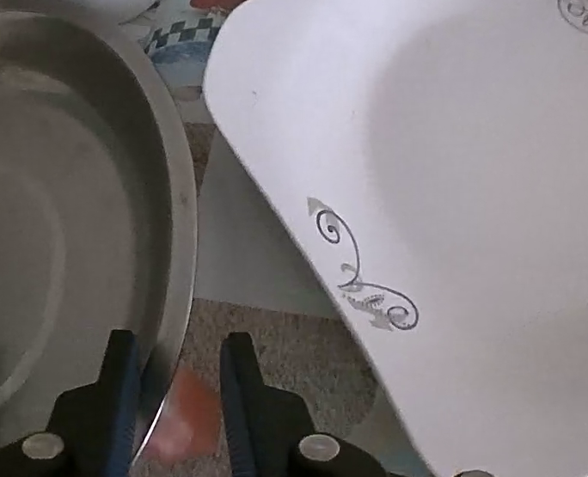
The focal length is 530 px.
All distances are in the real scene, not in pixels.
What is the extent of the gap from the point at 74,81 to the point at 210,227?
0.080m

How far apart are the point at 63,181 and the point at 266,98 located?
8.5 cm

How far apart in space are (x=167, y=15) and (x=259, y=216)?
102mm

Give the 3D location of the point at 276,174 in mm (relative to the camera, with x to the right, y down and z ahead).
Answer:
(-5, -17, 146)

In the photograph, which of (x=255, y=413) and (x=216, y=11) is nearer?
(x=255, y=413)

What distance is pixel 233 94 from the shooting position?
151mm

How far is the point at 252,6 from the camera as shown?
158 mm

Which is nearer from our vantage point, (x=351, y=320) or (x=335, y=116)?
(x=351, y=320)

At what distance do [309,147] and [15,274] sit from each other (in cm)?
11.4

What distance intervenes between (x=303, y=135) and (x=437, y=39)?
6.5cm

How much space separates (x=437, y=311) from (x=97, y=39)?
140 millimetres

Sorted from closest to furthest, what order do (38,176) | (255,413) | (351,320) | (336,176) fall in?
(255,413)
(351,320)
(336,176)
(38,176)

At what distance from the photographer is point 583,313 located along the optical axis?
139 mm

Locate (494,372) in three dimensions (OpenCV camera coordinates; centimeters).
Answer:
(5.5, 3.5, 13.2)

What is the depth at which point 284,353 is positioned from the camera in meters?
0.154

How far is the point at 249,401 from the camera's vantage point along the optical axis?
0.301ft

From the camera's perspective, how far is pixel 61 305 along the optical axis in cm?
16.7

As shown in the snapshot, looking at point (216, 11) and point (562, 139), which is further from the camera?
point (216, 11)

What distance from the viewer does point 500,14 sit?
172 millimetres

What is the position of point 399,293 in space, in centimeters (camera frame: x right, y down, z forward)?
(2.9, 1.5, 14.1)

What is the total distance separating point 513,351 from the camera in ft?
0.449

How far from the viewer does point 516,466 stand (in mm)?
110

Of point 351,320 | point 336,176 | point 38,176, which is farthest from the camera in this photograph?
point 38,176
